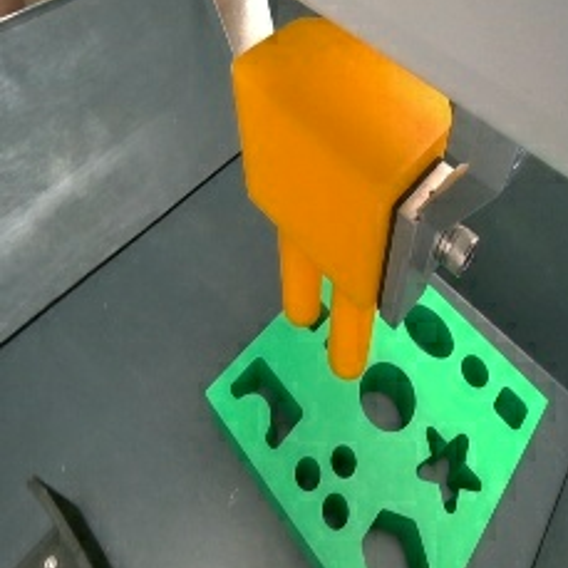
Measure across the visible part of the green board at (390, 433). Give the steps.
Physical size ~ 23.3 cm
Opposite edges: (293, 531), (484, 339)
Size in the image = sqrt((484 - 293)**2 + (531 - 339)**2) = 271 px
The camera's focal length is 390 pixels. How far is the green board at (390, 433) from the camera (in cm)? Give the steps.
Depth = focal length * physical size / size in the image = 390 * 23.3 / 271 = 33.5 cm
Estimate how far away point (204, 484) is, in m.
0.363
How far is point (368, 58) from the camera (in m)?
0.133
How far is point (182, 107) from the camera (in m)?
0.510
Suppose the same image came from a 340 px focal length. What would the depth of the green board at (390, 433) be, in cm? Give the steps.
Depth = focal length * physical size / size in the image = 340 * 23.3 / 271 = 29.2 cm
